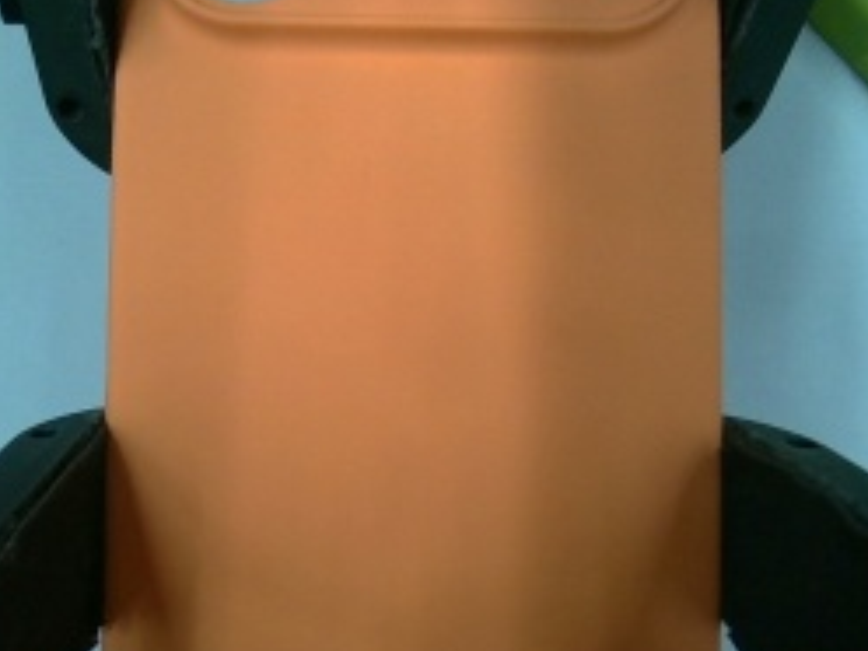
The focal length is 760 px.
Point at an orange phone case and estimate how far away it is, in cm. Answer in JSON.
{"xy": [411, 376], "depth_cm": 7.9}
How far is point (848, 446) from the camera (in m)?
0.17
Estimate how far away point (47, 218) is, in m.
0.17
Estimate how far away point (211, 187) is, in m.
0.08
